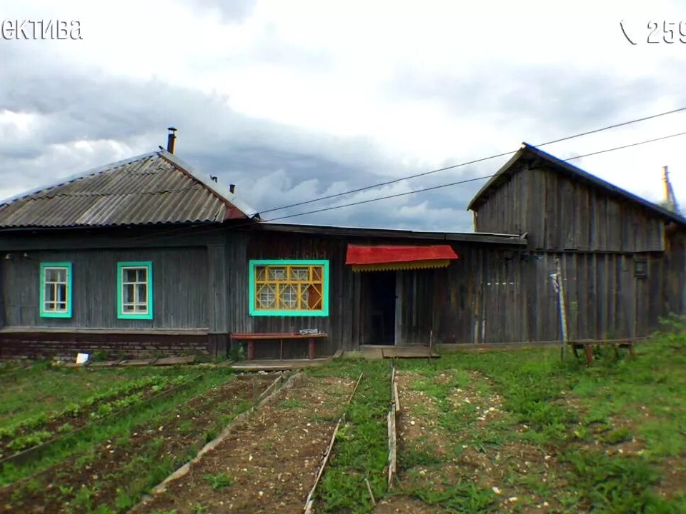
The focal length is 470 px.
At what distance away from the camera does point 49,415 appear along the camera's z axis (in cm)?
690

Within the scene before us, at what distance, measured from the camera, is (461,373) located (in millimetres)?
8773

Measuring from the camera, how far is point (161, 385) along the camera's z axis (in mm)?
8813

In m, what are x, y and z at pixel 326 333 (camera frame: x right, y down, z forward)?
(-0.42, 1.90, 11.48)

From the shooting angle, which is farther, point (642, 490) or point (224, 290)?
point (224, 290)

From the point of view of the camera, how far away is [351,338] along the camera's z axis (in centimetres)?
1150

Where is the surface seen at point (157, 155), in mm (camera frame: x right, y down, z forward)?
(-6119, -3327, 15160)

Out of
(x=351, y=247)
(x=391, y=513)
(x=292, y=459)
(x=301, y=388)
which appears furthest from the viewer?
(x=351, y=247)

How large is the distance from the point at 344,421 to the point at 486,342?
20.6 ft

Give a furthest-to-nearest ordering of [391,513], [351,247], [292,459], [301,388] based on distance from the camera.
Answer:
1. [351,247]
2. [301,388]
3. [292,459]
4. [391,513]

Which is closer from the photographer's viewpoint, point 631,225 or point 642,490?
point 642,490

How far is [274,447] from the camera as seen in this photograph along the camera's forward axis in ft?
18.1

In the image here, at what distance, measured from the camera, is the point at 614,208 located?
478 inches

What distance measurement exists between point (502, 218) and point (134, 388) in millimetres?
10751

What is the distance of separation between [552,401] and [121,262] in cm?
1057

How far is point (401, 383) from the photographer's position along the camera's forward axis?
8.21 m

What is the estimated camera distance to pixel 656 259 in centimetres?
1223

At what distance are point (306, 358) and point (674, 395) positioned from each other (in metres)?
7.62

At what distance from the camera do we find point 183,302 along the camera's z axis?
1181cm

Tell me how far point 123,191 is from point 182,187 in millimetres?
1795

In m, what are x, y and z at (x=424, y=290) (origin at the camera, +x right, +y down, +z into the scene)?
(1.98, 0.82, 11.51)

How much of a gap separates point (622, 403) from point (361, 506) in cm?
364

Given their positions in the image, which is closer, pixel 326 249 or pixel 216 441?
pixel 216 441
